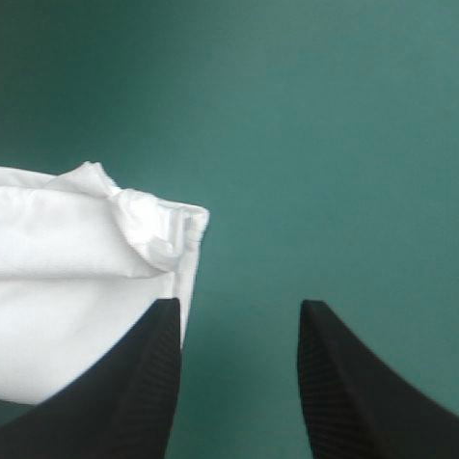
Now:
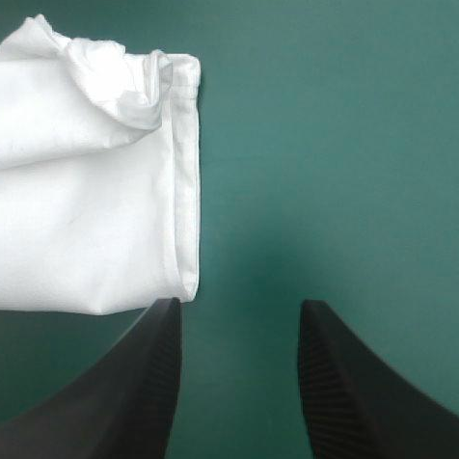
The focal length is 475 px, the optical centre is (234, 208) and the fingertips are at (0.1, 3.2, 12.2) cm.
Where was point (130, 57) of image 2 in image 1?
[161, 208]
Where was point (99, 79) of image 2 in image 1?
[138, 225]
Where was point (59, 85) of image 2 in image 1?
[99, 219]
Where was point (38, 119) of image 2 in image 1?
[76, 243]
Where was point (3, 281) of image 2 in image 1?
[8, 374]
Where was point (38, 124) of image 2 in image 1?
[75, 248]
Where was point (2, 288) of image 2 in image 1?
[5, 380]
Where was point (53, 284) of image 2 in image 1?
[50, 382]
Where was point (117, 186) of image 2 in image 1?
[122, 304]
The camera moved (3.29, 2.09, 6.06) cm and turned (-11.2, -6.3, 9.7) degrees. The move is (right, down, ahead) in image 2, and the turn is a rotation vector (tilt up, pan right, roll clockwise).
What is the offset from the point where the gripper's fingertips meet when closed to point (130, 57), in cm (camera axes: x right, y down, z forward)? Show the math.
Match in image 1: (161, 208)
Lens distortion: small
Corrected for the turn = (161, 208) rotated by (11.2, 6.3, -9.7) degrees = (206, 123)
Disparity in x = 206 - 130 = 76 px
Pixels from centre = 206 - 234 = -28 px
Depth = (focal length · move right - pixels from centre · move ahead) / disparity = (475 · 3.29 - (-28) · 6.06) / 76 = (1562.75 - (-169.68)) / 76 = 1732.43 / 76 = 22.8 cm
Right of the camera = (x - centre x) · depth / focal length = (130 - 234) · 22.8 / 475 = -5.0 cm
Down from the camera = (y - centre y) · depth / focal length = (57 - 208) · 22.8 / 475 = -7.2 cm
Offset = (right, down, depth) - fingertips = (-5.0, -7.2, 22.8) - (0.1, 3.2, 12.2) = (-5.1, -10.4, 10.6) cm
Between the fingers? no
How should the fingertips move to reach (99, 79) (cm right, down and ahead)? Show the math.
Match in image 1: (138, 225)
Lens distortion: small
Corrected for the turn = (138, 225) rotated by (11.2, 6.3, -9.7) degrees = (187, 144)
Disparity in x = 187 - 99 = 88 px
Pixels from centre = 187 - 234 = -47 px
Depth = (focal length · move right - pixels from centre · move ahead) / disparity = (475 · 3.29 - (-47) · 6.06) / 88 = (1562.75 - (-284.82)) / 88 = 1847.57 / 88 = 21.0 cm
Right of the camera = (x - centre x) · depth / focal length = (99 - 234) · 21.0 / 475 = -6.0 cm
Down from the camera = (y - centre y) · depth / focal length = (79 - 208) · 21.0 / 475 = -5.7 cm
Offset = (right, down, depth) - fingertips = (-6.0, -5.7, 21.0) - (0.1, 3.2, 12.2) = (-6.1, -8.9, 8.8) cm
Between the fingers? no
